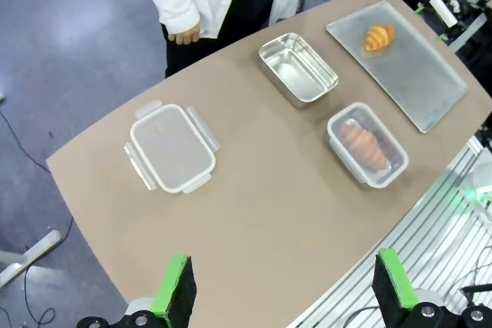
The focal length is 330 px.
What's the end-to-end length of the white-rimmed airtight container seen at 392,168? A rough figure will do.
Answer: I'd put the white-rimmed airtight container seen at 392,168 at 198 millimeters.
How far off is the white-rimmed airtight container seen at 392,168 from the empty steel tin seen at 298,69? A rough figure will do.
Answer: It's about 340 millimeters.
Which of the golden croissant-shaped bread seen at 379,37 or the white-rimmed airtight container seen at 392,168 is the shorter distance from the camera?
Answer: Pretty sure it's the white-rimmed airtight container.
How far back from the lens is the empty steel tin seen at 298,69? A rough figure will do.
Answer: 802 millimeters or so.
